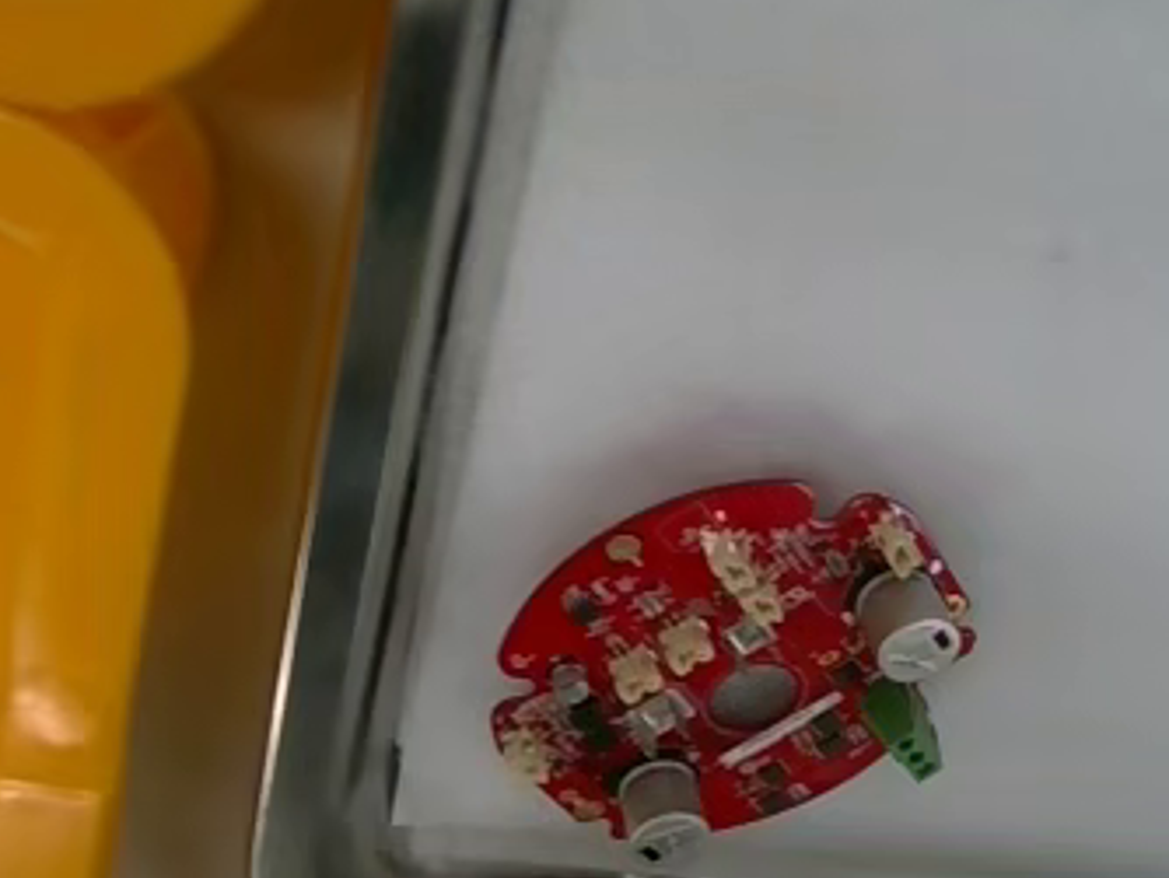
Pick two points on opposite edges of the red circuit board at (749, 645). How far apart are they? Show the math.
True span ≈ 9.2 cm
Edge pixels: (506, 754), (944, 560)
Apparent span = √((944 - 506)² + (754 - 560)²) = 479 px
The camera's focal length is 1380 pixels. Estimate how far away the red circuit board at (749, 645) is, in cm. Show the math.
Distance from the camera = focal length · true span / apparent span = 1380 · 9.2 / 479 = 26.5 cm
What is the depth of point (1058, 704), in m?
0.291
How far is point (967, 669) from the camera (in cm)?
28.2
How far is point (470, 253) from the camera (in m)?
0.225
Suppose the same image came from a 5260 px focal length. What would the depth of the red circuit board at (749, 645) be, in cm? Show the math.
Distance from the camera = focal length · true span / apparent span = 5260 · 9.2 / 479 = 101.0 cm
